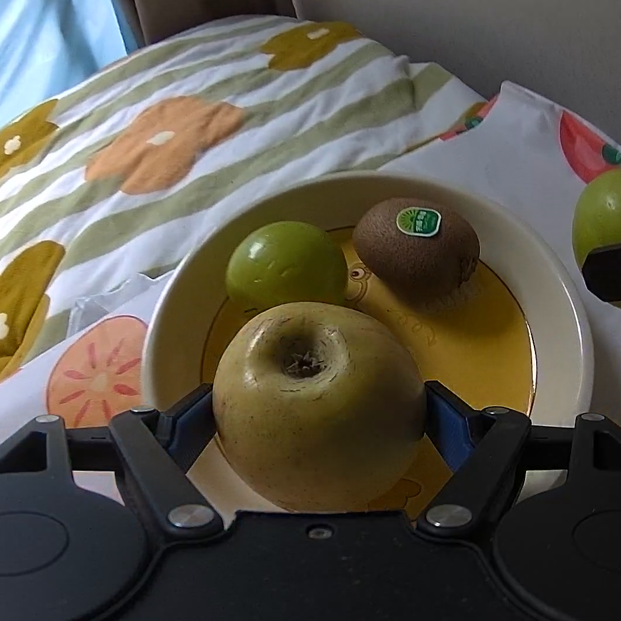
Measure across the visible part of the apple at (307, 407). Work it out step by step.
Physical size ≈ 6.2 cm
Edges: (213, 407), (425, 407)
Apparent size = 425 - 213 = 212 px
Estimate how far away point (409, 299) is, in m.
0.22
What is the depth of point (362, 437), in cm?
11.0
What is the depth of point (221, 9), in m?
1.14
